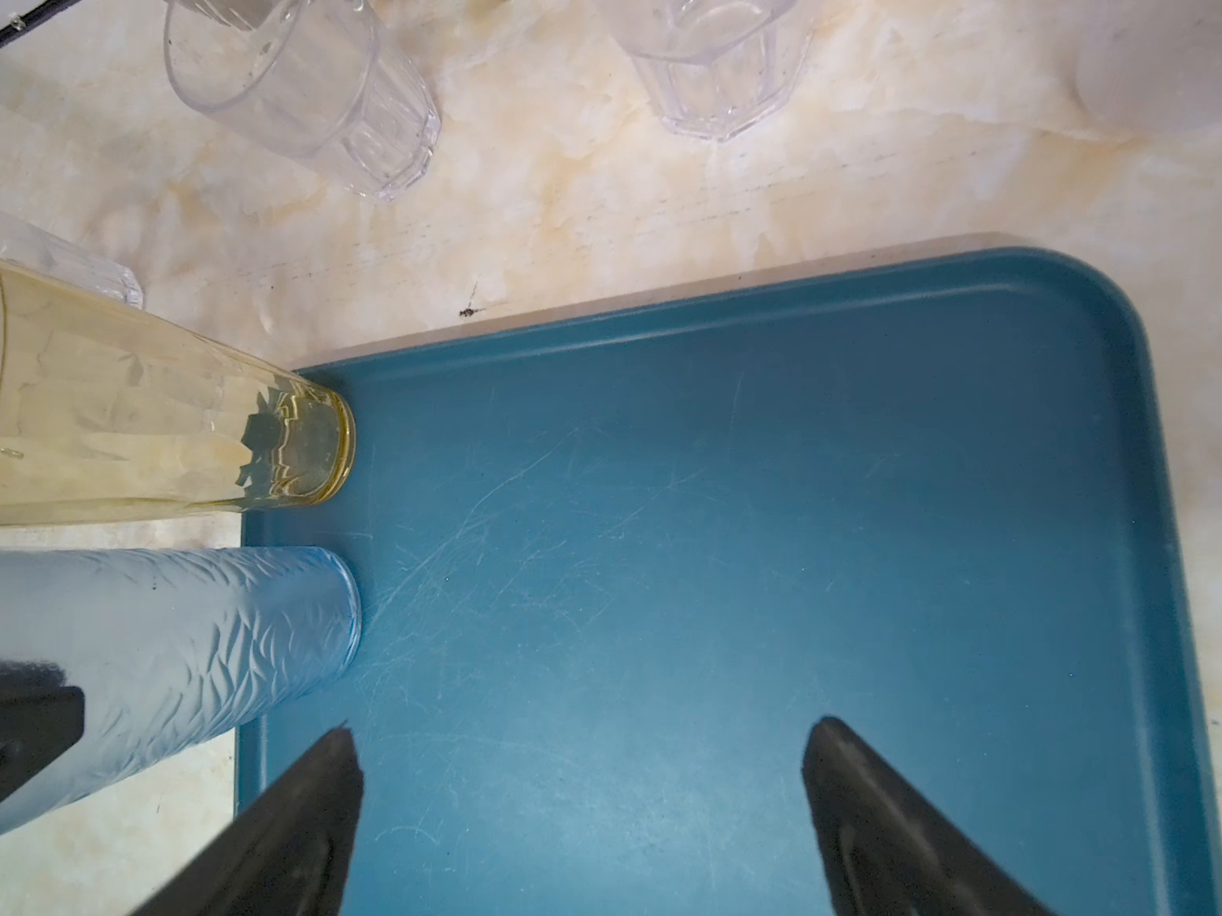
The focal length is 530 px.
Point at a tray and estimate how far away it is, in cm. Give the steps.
Pixel: (829, 531)
Opposite edges: (362, 596), (1185, 596)
Apparent span = 1185 - 362 = 823 px
Actual span ≈ 31.1 cm
Depth = focal length · actual span / apparent span = 530 · 31.1 / 823 = 20.0 cm
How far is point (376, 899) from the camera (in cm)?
25.4
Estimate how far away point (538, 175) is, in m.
0.257
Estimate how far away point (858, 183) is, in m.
0.204
